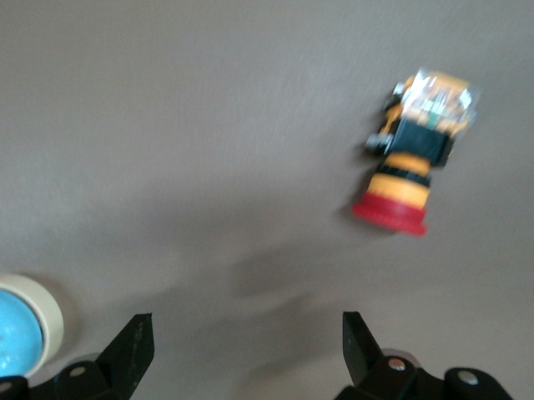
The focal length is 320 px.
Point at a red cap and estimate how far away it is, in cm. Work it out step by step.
Pixel: (392, 214)
Edges: (357, 204), (422, 223)
Apparent span = √((422 − 357)² + (223 − 204)²) = 68 px
Real span ≈ 3.2 cm
Depth = focal length × real span ÷ apparent span = 320 × 3.2 ÷ 68 = 15.1 cm
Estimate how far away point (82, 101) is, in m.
0.180
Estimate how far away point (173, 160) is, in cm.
18.3
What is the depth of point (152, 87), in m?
0.178
